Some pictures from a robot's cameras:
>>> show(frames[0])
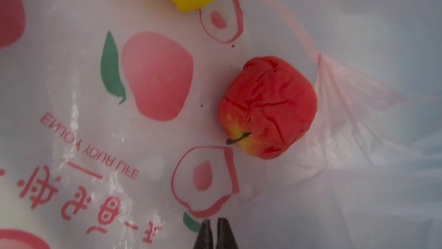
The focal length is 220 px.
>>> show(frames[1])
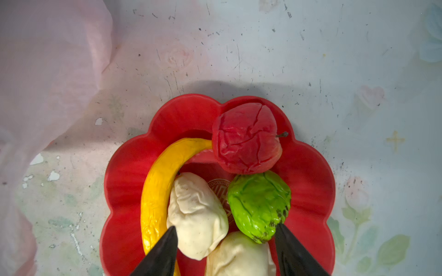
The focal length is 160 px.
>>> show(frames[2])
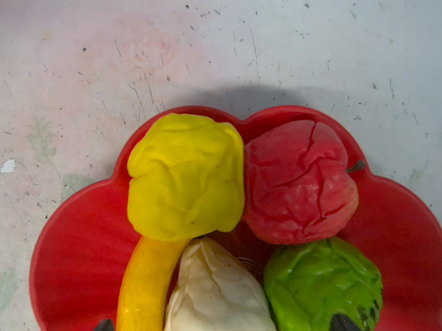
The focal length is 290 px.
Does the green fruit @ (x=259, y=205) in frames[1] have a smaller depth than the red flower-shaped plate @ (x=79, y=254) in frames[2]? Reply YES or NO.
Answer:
YES.
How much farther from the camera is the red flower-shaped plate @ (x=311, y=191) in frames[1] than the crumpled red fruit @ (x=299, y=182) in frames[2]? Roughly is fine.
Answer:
3 cm.
